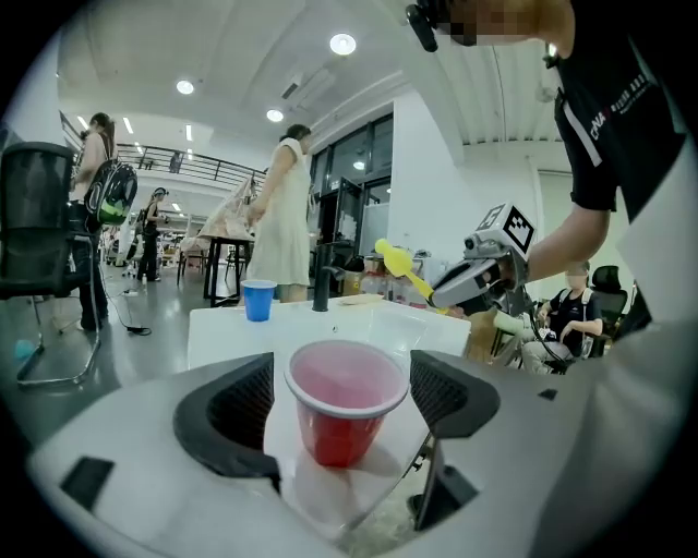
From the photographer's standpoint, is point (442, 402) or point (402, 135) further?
point (402, 135)

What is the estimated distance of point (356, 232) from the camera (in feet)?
12.494

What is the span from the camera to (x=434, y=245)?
2372 mm

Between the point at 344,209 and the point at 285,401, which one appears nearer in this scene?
the point at 285,401

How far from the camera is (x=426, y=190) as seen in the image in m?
2.395

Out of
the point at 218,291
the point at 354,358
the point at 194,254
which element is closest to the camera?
the point at 354,358

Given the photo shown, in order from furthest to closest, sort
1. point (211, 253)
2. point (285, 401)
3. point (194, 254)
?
point (194, 254)
point (211, 253)
point (285, 401)

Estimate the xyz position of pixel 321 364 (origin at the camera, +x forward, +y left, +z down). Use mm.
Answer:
(96, 16, 56)

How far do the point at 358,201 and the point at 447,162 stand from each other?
7.004 feet

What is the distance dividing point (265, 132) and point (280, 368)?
719.3 cm

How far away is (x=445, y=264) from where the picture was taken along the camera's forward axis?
1.967 metres

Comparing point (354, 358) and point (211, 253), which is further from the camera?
point (211, 253)

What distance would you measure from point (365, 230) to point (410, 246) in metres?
1.331

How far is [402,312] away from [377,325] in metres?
0.150

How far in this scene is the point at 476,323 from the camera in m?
1.665

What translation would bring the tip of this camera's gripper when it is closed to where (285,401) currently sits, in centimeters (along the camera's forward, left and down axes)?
(3.3, 7.3, 7.9)

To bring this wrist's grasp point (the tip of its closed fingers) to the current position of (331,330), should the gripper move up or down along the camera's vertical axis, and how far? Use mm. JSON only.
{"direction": "down", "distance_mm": 65}

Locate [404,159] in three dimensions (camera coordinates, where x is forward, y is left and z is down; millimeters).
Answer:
(2627, -1078, -2186)

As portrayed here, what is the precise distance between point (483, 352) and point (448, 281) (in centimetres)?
204.1

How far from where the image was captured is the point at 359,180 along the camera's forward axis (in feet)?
12.123

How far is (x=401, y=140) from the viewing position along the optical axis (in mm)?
2615

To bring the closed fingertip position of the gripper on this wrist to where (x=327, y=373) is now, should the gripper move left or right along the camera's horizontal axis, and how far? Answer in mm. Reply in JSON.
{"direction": "left", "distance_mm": 20}

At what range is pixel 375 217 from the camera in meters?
3.492

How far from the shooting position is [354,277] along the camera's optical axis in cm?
250.3

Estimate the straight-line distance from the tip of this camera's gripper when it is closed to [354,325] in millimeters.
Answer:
292

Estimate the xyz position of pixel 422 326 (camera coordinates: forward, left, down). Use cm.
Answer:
(41.5, -20.7, 13.8)

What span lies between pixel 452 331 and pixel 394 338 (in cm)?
16.9
